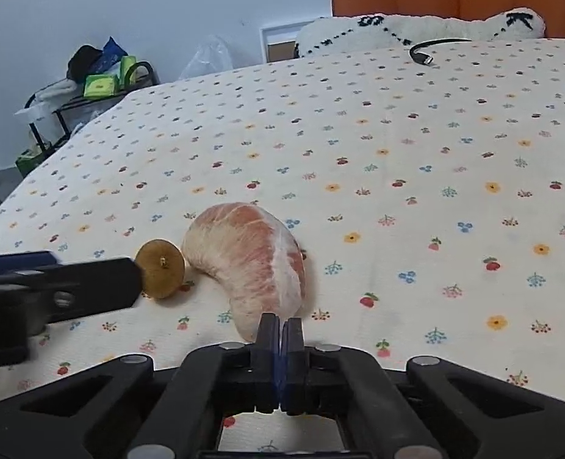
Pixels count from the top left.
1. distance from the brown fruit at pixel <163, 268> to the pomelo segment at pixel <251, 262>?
5.8 cm
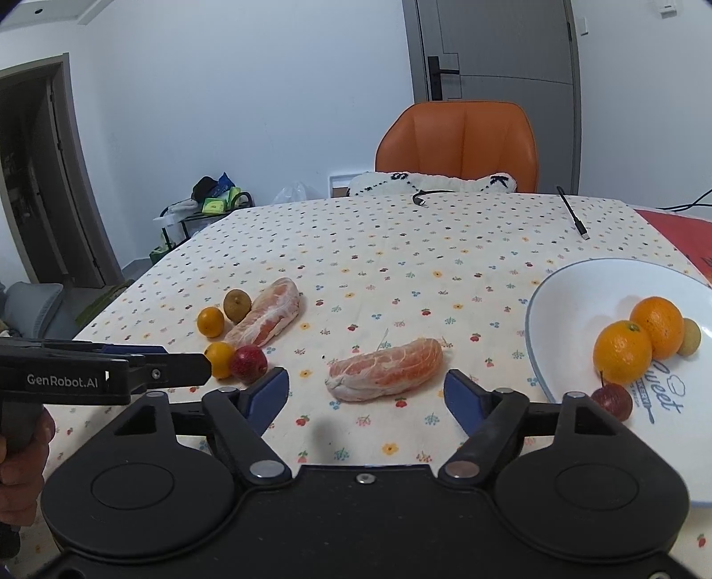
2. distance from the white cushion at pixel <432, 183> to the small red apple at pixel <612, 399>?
79.7 cm
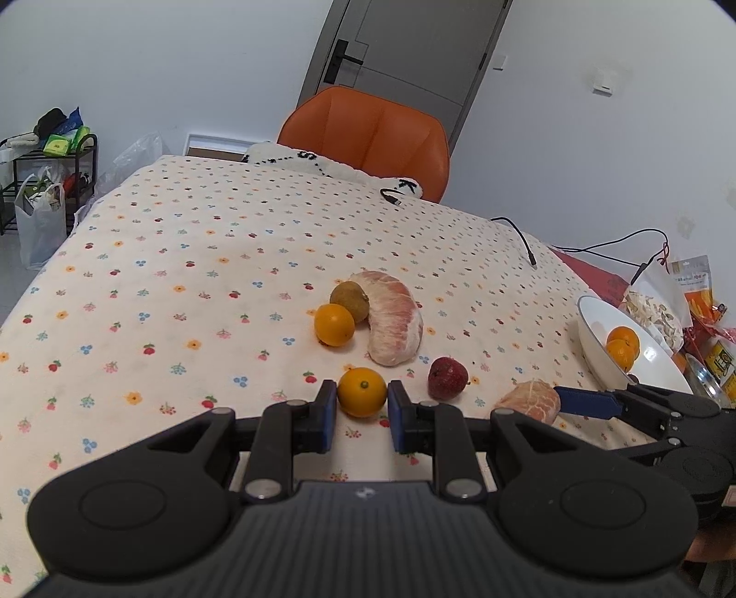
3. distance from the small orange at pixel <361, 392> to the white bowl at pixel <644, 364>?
40.3 cm
